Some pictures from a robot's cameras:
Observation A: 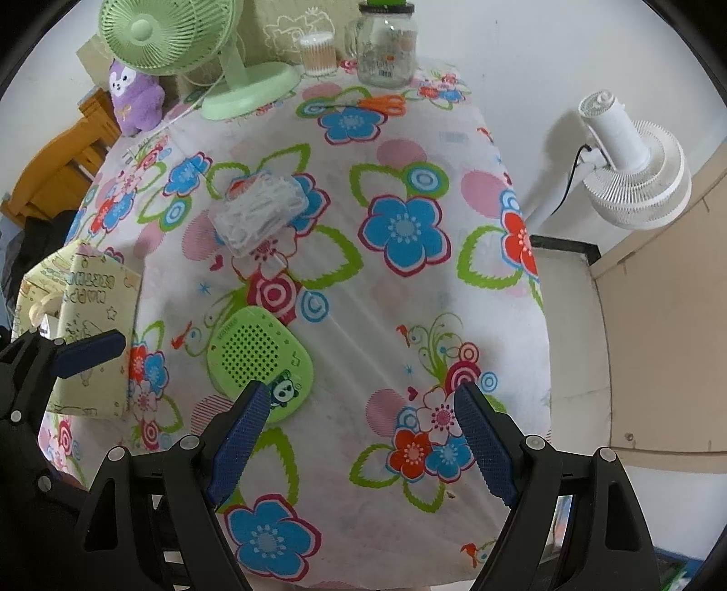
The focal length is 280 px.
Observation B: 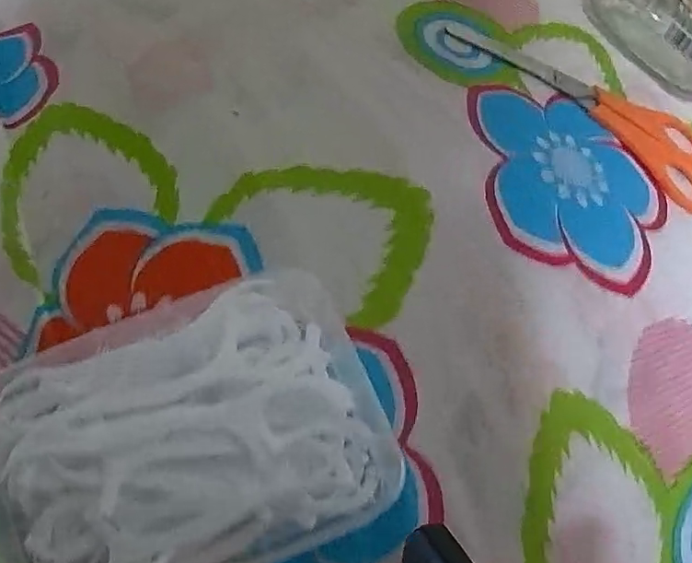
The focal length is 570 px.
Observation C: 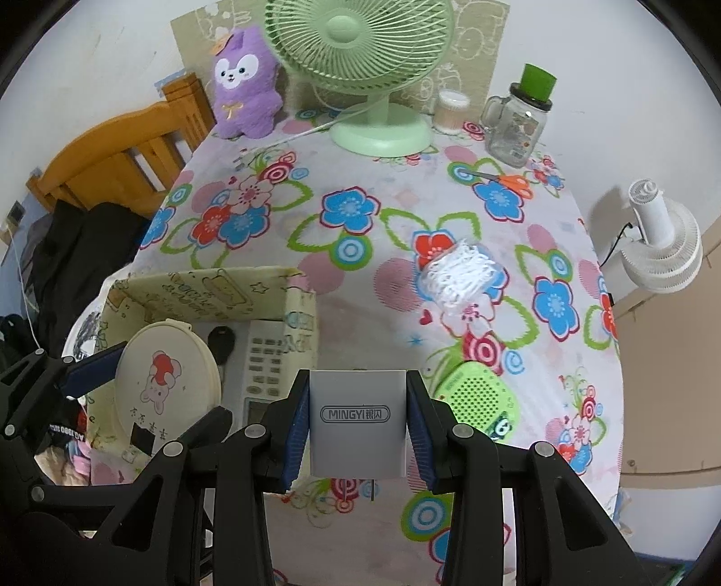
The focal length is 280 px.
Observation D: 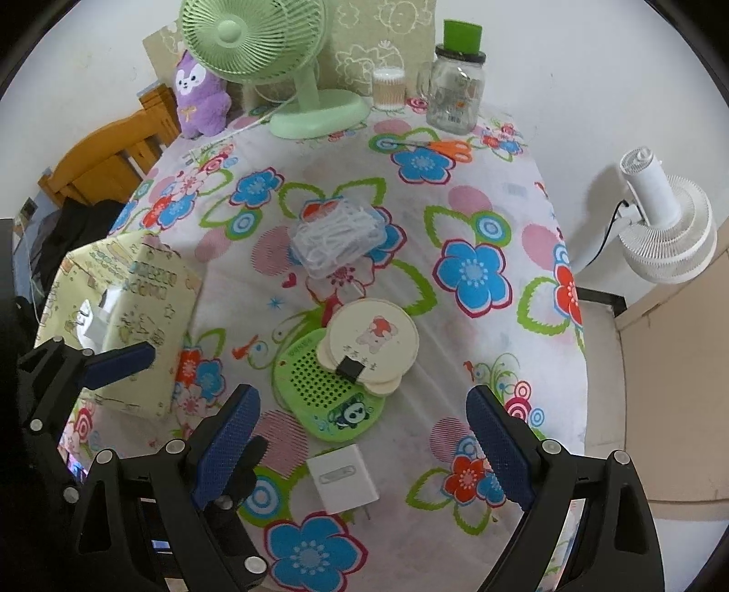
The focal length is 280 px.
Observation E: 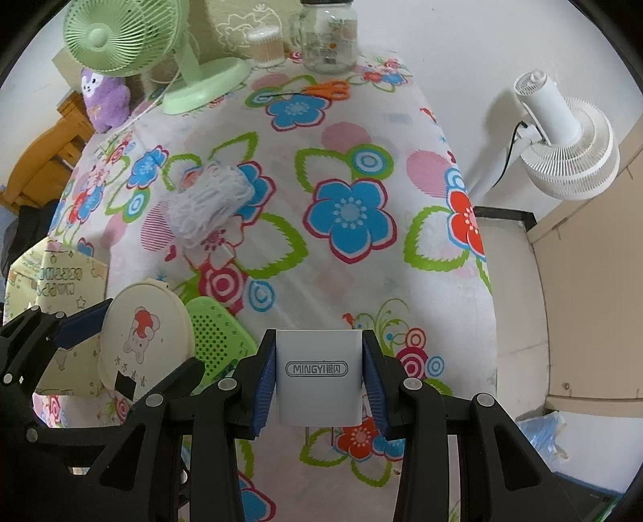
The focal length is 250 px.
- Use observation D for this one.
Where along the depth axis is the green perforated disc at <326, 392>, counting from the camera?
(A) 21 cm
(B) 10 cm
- (A) 21 cm
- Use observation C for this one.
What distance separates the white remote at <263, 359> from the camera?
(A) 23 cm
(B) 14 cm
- (A) 23 cm
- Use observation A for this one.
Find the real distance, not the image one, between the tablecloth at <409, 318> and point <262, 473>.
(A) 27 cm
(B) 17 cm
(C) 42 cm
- (B) 17 cm
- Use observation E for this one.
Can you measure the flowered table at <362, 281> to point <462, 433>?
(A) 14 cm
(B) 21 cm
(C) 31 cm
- (A) 14 cm
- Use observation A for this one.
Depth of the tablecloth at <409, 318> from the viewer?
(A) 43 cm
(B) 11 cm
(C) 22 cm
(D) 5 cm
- (C) 22 cm
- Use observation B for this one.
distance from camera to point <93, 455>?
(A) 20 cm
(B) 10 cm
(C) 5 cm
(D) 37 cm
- (B) 10 cm
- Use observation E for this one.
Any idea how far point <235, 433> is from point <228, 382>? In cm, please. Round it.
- 2 cm
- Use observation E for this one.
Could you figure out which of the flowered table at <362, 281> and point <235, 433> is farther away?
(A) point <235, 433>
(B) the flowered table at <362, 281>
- (B) the flowered table at <362, 281>
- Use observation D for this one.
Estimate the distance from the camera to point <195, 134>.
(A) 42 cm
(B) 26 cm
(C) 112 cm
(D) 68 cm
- (A) 42 cm
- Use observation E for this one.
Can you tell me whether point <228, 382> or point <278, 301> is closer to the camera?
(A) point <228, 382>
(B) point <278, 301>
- (A) point <228, 382>
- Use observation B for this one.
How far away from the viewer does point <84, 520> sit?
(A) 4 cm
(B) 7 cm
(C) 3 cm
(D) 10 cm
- (D) 10 cm
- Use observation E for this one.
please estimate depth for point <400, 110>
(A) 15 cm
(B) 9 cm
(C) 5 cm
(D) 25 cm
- (D) 25 cm
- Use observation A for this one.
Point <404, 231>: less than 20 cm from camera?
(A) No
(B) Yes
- (A) No
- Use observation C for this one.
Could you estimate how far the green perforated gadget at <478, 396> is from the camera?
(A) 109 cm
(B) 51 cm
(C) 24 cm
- (C) 24 cm
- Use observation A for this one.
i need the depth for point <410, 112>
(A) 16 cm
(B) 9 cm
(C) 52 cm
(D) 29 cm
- (D) 29 cm
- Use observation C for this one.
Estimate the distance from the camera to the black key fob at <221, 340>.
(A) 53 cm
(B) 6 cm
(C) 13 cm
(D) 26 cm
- (D) 26 cm
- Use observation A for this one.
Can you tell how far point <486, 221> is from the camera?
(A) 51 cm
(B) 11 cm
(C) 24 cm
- (C) 24 cm
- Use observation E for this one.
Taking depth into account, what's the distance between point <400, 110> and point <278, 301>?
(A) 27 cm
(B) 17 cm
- (A) 27 cm
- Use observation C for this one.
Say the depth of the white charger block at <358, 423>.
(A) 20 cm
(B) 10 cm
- (B) 10 cm
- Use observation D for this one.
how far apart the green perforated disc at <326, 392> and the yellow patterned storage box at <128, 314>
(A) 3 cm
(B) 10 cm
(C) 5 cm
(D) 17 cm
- (D) 17 cm
